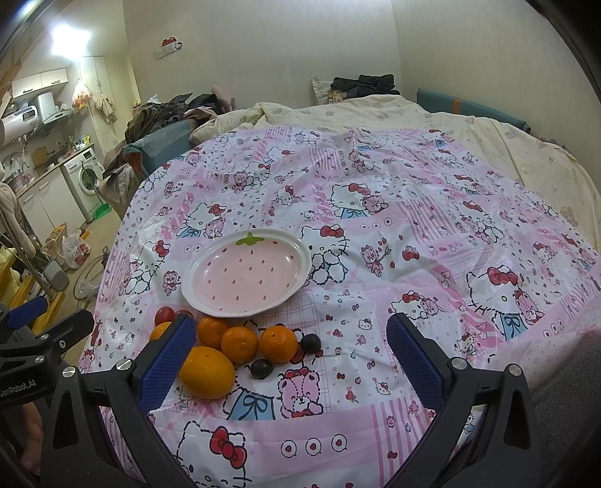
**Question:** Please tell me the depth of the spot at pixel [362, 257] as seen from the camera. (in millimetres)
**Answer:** The camera is 341 mm from the spot at pixel [362, 257].

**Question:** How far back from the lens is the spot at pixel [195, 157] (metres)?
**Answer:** I'd estimate 0.645 m.

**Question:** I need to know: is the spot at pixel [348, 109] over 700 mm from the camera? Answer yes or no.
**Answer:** yes

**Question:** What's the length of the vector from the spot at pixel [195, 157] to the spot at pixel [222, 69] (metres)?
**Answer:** Looks like 1.163 m.

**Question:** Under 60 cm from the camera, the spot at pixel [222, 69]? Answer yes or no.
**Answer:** no

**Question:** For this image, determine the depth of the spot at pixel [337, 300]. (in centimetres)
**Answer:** Maybe 29.1 cm.

